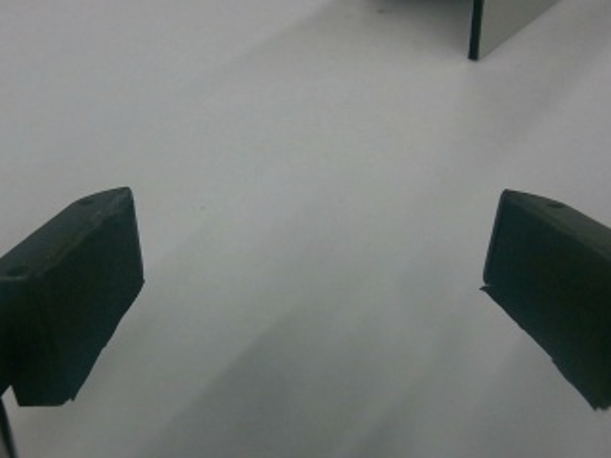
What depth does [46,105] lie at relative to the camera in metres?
0.194

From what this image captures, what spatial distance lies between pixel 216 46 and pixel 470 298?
0.184 meters

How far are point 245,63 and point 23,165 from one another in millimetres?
116

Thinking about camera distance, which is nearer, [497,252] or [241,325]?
[497,252]

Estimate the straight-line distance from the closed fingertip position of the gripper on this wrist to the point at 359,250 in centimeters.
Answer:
3.4

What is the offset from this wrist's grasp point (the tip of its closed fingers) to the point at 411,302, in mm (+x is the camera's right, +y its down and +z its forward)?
(28, 17, 18)

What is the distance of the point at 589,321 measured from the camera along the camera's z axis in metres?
0.069

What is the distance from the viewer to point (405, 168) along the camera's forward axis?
16.8cm

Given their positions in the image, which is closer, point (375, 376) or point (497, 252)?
point (497, 252)

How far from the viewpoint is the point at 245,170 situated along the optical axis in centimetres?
16.9

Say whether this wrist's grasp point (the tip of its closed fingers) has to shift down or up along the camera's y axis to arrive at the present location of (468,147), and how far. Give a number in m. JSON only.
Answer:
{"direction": "up", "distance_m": 0.040}

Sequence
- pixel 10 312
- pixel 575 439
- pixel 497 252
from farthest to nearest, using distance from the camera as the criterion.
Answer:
pixel 575 439, pixel 497 252, pixel 10 312

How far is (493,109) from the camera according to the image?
0.622ft

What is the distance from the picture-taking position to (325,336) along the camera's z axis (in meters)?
0.125

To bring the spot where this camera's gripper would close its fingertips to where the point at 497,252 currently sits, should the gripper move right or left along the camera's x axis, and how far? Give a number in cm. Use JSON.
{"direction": "right", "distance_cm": 3.4}

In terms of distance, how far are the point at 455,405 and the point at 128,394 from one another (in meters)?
0.090

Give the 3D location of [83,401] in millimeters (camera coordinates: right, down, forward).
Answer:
(-63, 49, 113)

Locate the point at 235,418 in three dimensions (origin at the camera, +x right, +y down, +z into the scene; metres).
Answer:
(-0.019, 0.051, 0.110)

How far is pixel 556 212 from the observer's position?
0.079 metres

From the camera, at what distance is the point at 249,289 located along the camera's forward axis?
135 millimetres

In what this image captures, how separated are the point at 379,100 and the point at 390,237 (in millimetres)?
79

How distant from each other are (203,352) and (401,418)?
5.9 centimetres

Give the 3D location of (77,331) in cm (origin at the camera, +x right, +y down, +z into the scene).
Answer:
(-3.8, 1.7, 6.6)

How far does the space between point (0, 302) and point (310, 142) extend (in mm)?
137

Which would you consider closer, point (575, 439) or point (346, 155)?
point (575, 439)

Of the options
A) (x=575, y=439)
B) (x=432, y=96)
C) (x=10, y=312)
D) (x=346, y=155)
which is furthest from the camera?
(x=432, y=96)

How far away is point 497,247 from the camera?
8.7cm
